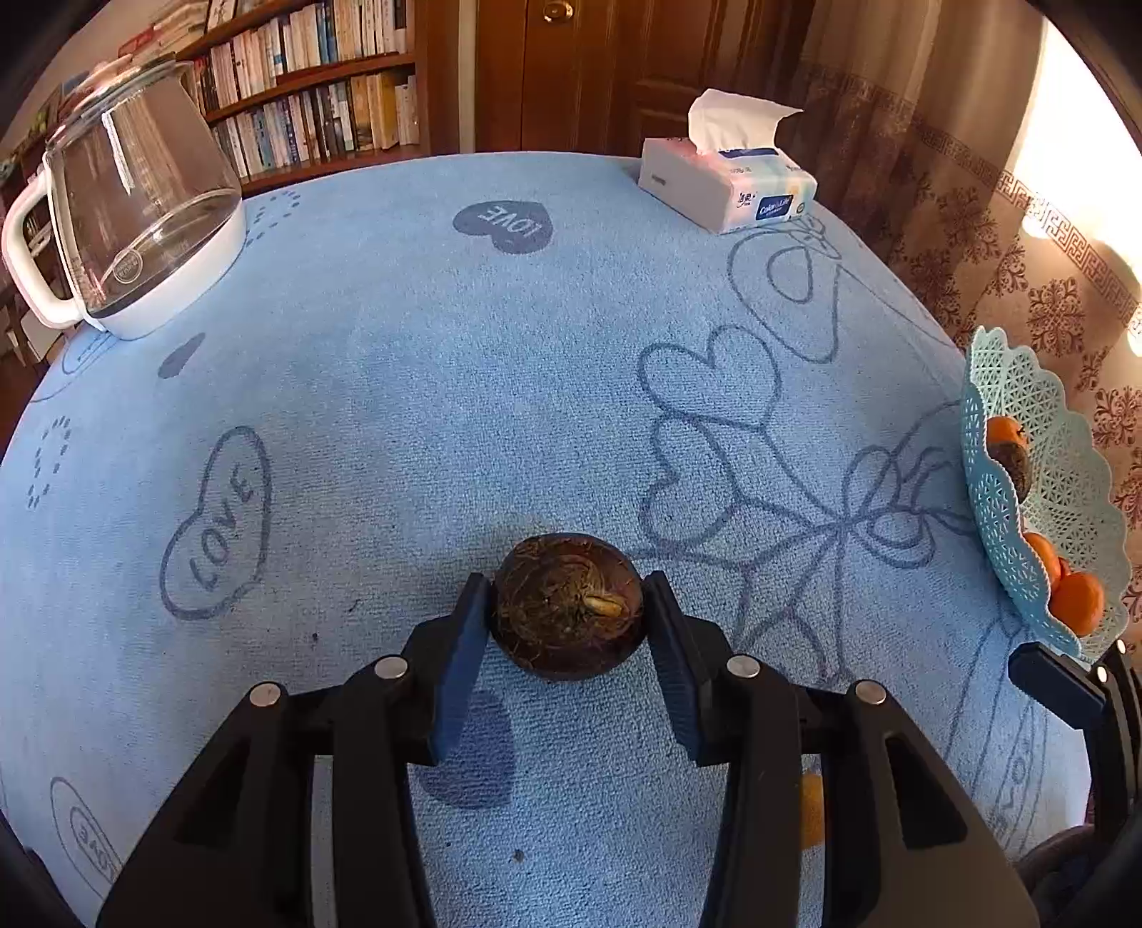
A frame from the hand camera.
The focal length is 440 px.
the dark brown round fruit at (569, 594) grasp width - 38 mm
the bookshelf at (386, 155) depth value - 796 mm
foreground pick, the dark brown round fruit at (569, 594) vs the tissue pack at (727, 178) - the dark brown round fruit
